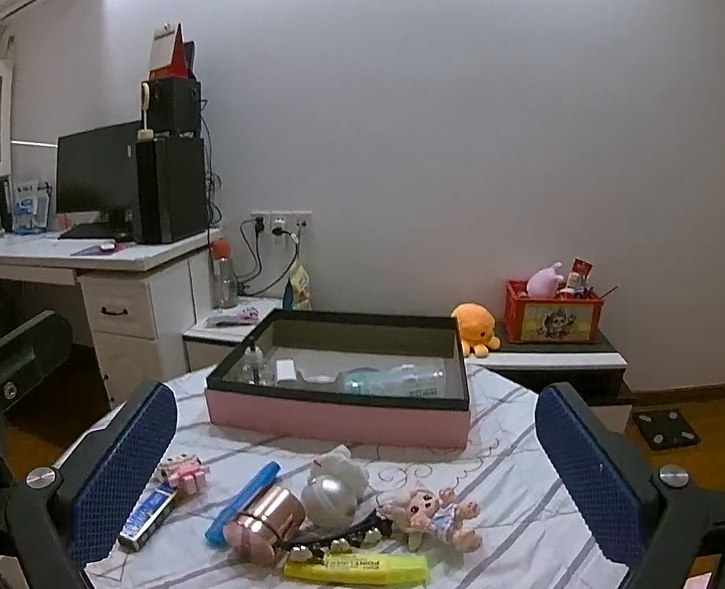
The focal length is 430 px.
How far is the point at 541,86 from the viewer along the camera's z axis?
1293 mm

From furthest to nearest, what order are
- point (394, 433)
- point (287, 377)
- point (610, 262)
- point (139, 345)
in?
1. point (610, 262)
2. point (139, 345)
3. point (287, 377)
4. point (394, 433)

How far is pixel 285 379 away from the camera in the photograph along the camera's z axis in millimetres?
469

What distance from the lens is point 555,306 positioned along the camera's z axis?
130.6cm

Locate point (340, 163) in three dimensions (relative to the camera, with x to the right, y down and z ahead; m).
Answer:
(-0.076, -0.464, 1.485)

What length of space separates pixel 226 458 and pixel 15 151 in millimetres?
2428

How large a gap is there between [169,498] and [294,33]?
1547mm

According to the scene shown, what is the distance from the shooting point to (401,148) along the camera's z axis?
1.436 metres

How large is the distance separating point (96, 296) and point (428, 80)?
1.329m

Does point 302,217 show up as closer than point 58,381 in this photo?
Yes

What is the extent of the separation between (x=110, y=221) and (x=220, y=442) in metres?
1.570

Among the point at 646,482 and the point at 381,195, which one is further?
the point at 381,195

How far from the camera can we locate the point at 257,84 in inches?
56.65

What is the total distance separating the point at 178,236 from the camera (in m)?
1.378

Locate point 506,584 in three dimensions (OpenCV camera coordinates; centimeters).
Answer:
(10.2, 20.6, 24.1)

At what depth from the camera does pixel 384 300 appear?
161.1 cm

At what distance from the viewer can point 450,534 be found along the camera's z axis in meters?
0.274

